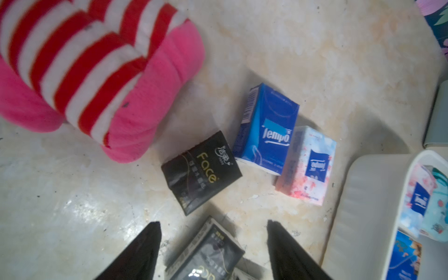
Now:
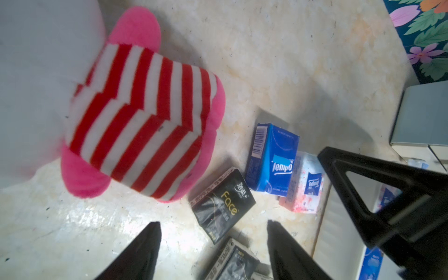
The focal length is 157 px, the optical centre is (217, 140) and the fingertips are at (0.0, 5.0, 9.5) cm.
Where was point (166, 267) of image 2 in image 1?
[128, 239]
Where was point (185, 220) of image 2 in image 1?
[157, 185]
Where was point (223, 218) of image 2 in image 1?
[198, 183]
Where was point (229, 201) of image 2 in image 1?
[207, 164]
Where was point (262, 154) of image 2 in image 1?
[251, 117]
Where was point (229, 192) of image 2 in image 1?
[207, 154]
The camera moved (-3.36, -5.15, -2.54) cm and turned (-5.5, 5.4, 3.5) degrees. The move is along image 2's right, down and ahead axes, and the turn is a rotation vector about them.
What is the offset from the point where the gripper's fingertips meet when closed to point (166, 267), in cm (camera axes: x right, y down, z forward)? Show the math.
In image 1: (128, 239)
Lens distortion: small
Without the rotation = (128, 239) rotated by (5.5, -5.4, -3.5) degrees = (119, 229)
Parallax in x = 119 - 166 = -47 px
Pixels from centre = 119 - 217 = -98 px
Depth = (focal length · move right - pixels from centre · move ahead) / parallax = (157 · (-3.36) - (-98) · (-2.54)) / (-47) = (-527.52 - 248.92) / (-47) = -776.44 / (-47) = 16.5 cm
Right of the camera ≈ -5.4 cm
Down from the camera ≈ 12.6 cm
From the fingertips = (right, down, depth) - fingertips = (-5.4, 12.6, 16.5) - (0.0, 5.0, 9.5) = (-5.4, 7.6, 7.0) cm
Between the fingers? no
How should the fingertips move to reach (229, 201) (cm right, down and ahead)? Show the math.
In image 1: (207, 164)
Lens distortion: small
Without the rotation = (207, 164) rotated by (5.5, -5.4, -3.5) degrees = (193, 150)
Parallax in y = 150 - 201 = -51 px
Pixels from centre = 150 - 140 = 10 px
Depth = (focal length · move down - pixels from centre · move ahead) / parallax = (157 · (-5.15) - 10 · (-2.54)) / (-51) = (-808.55 - (-25.4)) / (-51) = -783.15 / (-51) = 15.4 cm
Right of the camera ≈ 1.2 cm
Down from the camera ≈ 5.6 cm
From the fingertips = (right, down, depth) - fingertips = (1.2, 5.6, 15.4) - (0.0, 5.0, 9.5) = (1.2, 0.6, 5.9) cm
Between the fingers? no
